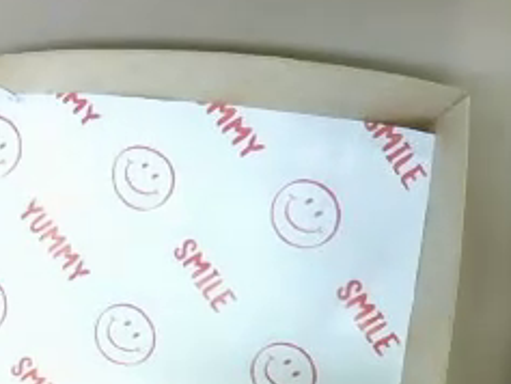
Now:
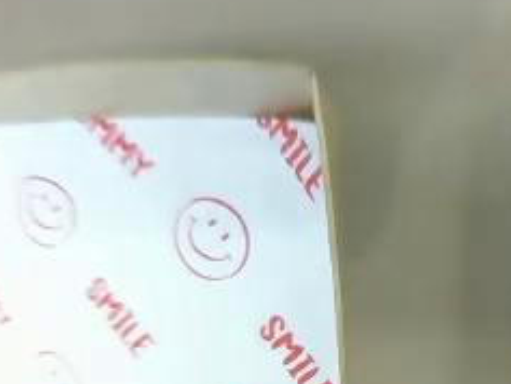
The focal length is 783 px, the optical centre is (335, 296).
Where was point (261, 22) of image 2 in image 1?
out of view
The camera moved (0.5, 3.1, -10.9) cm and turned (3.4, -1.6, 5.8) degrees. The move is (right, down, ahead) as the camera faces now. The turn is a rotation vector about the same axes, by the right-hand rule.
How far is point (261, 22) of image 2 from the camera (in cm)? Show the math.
Match in image 1: out of view, so can't triangulate
Estimated depth ≈ 30.2 cm
